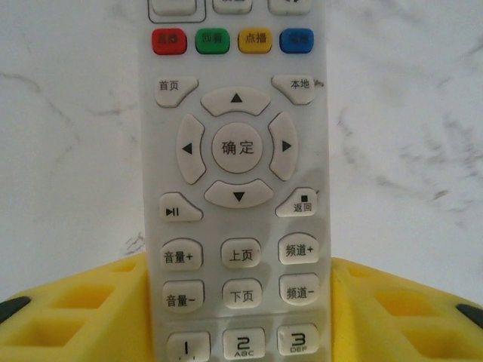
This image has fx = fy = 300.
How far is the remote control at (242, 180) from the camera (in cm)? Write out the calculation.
Actual span ≈ 4.6 cm
Opposite edges: (144, 183), (328, 178)
Span in the image = √((328 − 144)² + (183 − 178)²) = 184 px
Distance = focal length × actual span ÷ span in the image = 300 × 4.6 ÷ 184 = 7.5 cm
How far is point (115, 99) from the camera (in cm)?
15.5
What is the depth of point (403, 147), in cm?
21.8
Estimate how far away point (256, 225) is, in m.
0.074
